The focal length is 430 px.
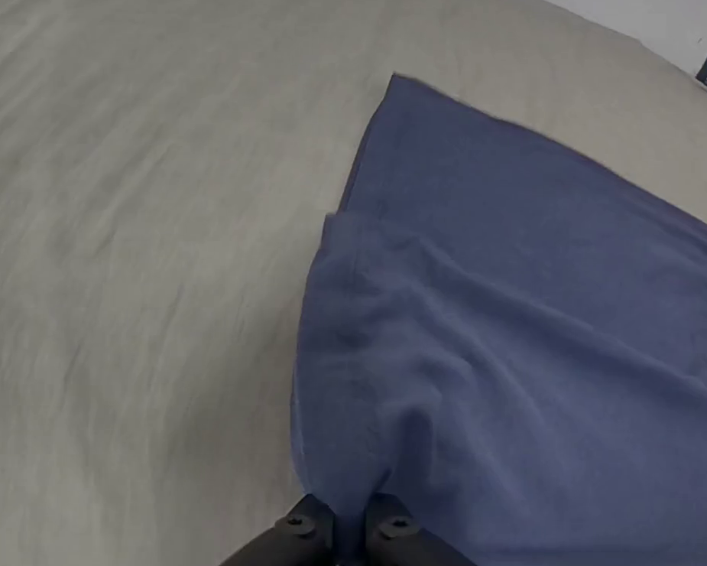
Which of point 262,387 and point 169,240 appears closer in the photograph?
point 262,387

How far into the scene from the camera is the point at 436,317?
20.2 centimetres

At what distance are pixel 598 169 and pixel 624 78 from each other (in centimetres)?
39.4

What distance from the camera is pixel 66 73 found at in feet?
0.891

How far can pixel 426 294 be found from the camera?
20.9cm

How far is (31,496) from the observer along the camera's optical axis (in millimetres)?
125

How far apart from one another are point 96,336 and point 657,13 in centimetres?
128.3

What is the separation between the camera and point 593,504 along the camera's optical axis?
0.168 meters

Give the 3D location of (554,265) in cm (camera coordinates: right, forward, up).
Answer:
(12.3, 24.7, 1.2)

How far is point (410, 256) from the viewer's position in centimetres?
22.3

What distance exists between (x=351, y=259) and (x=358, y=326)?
0.038 metres

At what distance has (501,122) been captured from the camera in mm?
328

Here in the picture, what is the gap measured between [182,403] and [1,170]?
0.654ft

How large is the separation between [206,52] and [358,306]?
0.262 metres

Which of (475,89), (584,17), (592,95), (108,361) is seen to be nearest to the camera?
(108,361)

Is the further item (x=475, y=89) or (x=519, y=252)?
(x=475, y=89)

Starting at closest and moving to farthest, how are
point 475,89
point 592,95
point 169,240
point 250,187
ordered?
point 169,240
point 250,187
point 475,89
point 592,95

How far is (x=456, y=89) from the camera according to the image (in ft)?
1.146

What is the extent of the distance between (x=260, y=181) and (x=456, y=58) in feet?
0.915

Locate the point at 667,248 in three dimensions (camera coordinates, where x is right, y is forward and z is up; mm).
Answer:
(250, 287, 31)

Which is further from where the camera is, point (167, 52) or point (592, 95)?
point (592, 95)

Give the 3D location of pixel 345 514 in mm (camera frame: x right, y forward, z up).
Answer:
(-2, 98, -58)

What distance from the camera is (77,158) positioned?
0.734ft
